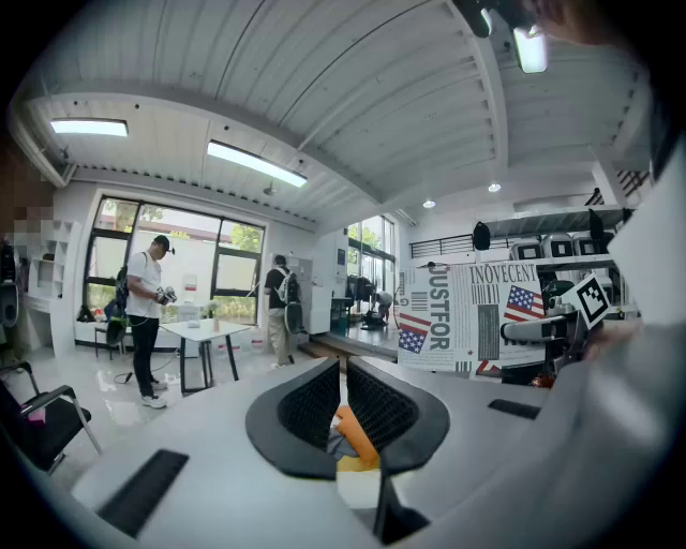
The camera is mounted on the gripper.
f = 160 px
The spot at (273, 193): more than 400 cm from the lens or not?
nope
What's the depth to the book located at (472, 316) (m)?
0.209 m
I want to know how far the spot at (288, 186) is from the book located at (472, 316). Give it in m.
3.057 m
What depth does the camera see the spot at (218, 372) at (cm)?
173.0 cm
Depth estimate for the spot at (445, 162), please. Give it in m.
1.732 m
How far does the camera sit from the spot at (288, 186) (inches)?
99.4 in
